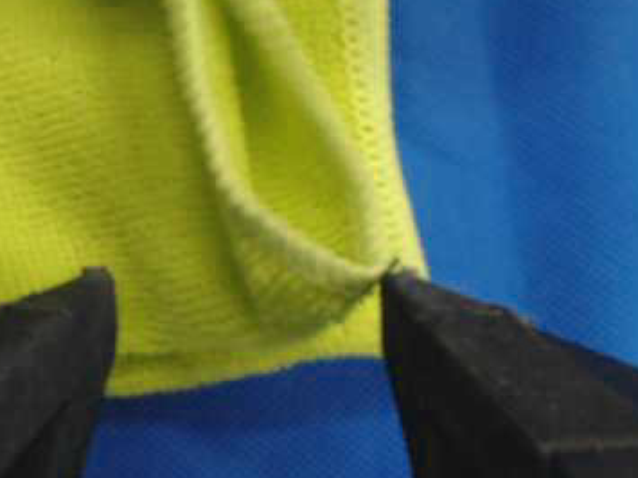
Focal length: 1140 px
1. Seen from the camera, which is farther off, the spot at [466, 286] or the spot at [250, 211]?
the spot at [466, 286]
2. Camera-to-spot at [196, 211] range?
15.5 centimeters
3. is the spot at [390, 451] nearer to camera compared to the spot at [543, 453]
Yes or no?
no
4. Does the spot at [90, 468] lie beyond 10 centimeters of the camera? Yes or no?
yes
5. please estimate depth for the spot at [421, 288]
15.3 centimeters
6. Determine the distance from the spot at [90, 468] to the spot at [250, 211].
4.7 centimeters
